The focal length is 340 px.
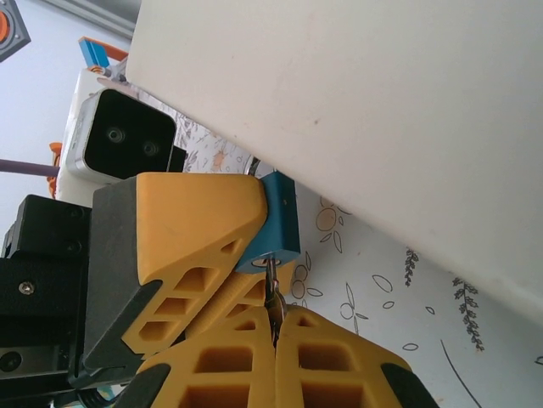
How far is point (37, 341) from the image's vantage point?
11.3cm

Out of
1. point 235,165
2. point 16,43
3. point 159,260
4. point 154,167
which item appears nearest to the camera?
point 159,260

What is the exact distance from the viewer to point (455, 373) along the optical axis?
100 millimetres

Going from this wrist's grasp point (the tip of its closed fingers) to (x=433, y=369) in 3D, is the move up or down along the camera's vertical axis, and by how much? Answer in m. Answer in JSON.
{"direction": "down", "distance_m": 0.019}

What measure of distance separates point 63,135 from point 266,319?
28.70 inches

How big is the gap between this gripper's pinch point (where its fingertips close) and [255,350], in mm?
25

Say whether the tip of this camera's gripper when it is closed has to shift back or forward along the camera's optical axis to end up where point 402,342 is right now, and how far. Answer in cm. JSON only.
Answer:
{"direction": "forward", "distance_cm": 2.2}

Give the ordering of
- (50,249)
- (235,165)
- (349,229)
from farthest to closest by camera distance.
1. (235,165)
2. (349,229)
3. (50,249)

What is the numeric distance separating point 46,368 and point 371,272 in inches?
4.73

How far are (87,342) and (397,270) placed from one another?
0.342ft

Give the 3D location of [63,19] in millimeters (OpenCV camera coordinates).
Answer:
(-421, -370, 666)

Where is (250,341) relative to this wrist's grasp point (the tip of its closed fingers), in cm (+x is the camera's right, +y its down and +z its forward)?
(-0.5, -0.4, -2.1)

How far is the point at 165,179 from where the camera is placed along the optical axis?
9.8 cm

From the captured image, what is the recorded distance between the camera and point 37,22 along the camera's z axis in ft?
2.10

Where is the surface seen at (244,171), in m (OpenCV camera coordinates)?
(-0.019, -0.021, 0.225)

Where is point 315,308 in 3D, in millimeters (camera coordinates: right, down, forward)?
(19, 48, 152)

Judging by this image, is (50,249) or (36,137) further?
(36,137)

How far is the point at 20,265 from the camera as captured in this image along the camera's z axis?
11.4 cm

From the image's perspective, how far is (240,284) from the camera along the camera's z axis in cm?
10.9

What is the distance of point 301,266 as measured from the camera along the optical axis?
0.16m

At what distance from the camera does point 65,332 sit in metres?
0.12

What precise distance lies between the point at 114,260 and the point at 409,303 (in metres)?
0.10

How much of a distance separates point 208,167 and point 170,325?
0.607 ft

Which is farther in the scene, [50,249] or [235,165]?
[235,165]

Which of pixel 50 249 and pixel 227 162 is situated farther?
pixel 227 162

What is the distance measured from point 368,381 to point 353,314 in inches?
3.09

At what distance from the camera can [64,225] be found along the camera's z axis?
0.13 metres
